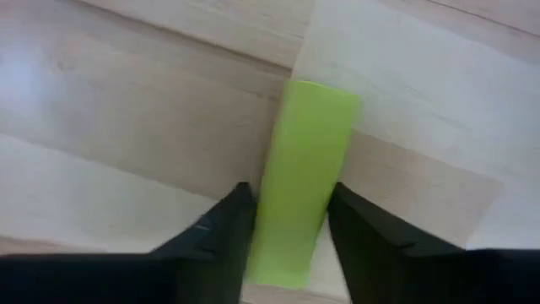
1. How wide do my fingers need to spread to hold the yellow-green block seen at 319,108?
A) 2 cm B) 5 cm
A
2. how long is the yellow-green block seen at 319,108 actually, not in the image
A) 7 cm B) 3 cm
A
